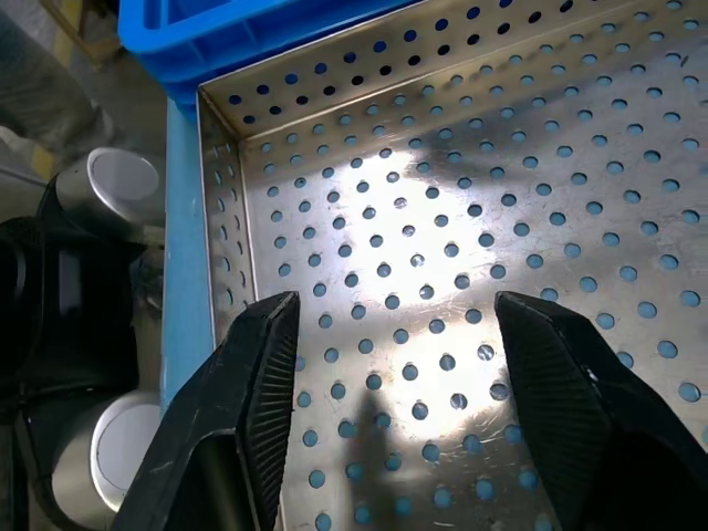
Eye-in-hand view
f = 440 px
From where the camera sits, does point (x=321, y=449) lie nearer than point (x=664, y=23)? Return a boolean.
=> true
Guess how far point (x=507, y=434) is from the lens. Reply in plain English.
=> Point (x=507, y=434) sits about 0.141 m away.
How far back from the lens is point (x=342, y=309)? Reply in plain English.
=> 0.173 m from the camera.
